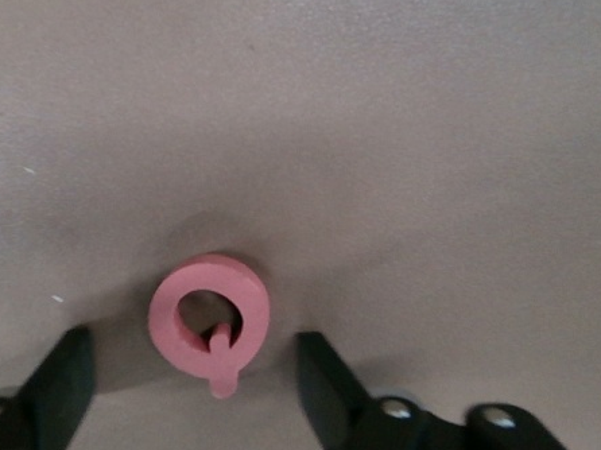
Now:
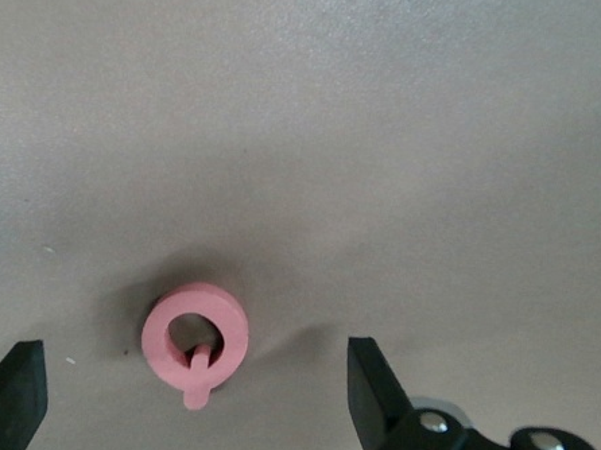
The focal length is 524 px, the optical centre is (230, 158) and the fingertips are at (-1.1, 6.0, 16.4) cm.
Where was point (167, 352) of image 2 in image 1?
[181, 338]
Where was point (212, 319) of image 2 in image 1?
[225, 294]
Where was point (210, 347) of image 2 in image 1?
[229, 325]
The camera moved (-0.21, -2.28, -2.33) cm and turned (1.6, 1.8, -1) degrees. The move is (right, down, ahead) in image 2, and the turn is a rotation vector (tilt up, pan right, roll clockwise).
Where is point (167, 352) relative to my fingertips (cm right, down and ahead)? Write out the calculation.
Match in image 1: (181, 338)
Lens distortion: small
With the camera's turn undone = (181, 338) rotated by (-1.6, -1.8, 1) degrees = (160, 354)
Disparity in x = 160 - 167 = -7 px, too small to triangulate
Estimated depth ≈ 16.0 cm
Right of the camera = (x - centre x) × depth / focal length = (167 - 230) × 16.0 / 524 = -1.9 cm
Down from the camera = (y - centre y) × depth / focal length = (352 - 158) × 16.0 / 524 = 5.9 cm
Offset = (right, down, depth) - fingertips = (-1.9, 5.9, 16.0) - (-1.1, 6.0, 16.4) = (-0.8, -0.1, -0.4) cm
Between the fingers? yes
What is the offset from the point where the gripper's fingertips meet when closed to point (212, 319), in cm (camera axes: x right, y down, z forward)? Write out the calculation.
Match in image 1: (225, 294)
Lens distortion: small
With the camera's turn undone = (225, 294) rotated by (-1.6, -1.8, 1) degrees = (206, 310)
Disparity in y = 310 - 319 = -9 px, too small to triangulate
Estimated depth ≈ 15.8 cm
Right of the camera = (x - centre x) × depth / focal length = (212 - 230) × 15.8 / 524 = -0.5 cm
Down from the camera = (y - centre y) × depth / focal length = (319 - 158) × 15.8 / 524 = 4.9 cm
Offset = (right, down, depth) - fingertips = (-0.5, 4.9, 15.8) - (-1.1, 6.0, 16.4) = (0.6, -1.1, -0.6) cm
Between the fingers? maybe
